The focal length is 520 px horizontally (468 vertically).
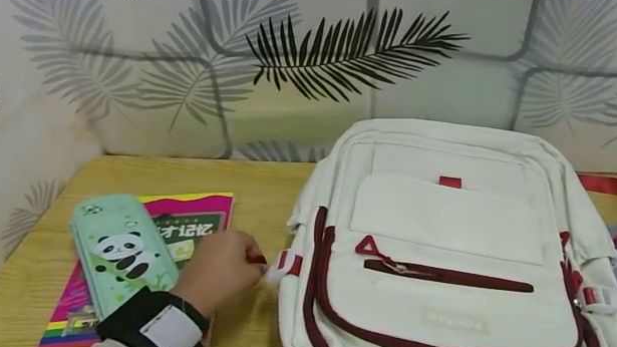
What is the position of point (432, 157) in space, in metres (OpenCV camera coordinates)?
(0.151, -0.021, 0.619)

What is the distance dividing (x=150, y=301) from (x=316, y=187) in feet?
0.721

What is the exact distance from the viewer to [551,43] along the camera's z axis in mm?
566

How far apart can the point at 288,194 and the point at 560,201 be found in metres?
0.352

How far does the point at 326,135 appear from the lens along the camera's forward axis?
29.29 inches

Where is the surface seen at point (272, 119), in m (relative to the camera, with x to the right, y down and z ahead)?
(-0.047, -0.084, 0.727)

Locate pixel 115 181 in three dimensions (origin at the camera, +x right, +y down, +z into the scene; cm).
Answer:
(-25.7, 0.9, 76.2)

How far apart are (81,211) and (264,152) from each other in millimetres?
246

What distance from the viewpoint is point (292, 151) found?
77.3cm

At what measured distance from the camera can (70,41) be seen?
67.6 cm

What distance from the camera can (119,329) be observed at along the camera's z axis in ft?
1.441

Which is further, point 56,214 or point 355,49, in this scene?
point 56,214

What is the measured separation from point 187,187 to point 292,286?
30.2cm

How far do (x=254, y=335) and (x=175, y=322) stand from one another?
13.3 cm

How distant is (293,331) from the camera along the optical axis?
451mm

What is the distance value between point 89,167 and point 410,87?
0.468 metres

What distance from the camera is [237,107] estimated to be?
28.15 inches

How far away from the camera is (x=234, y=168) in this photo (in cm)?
76.1

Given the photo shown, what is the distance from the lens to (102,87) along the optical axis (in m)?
0.730
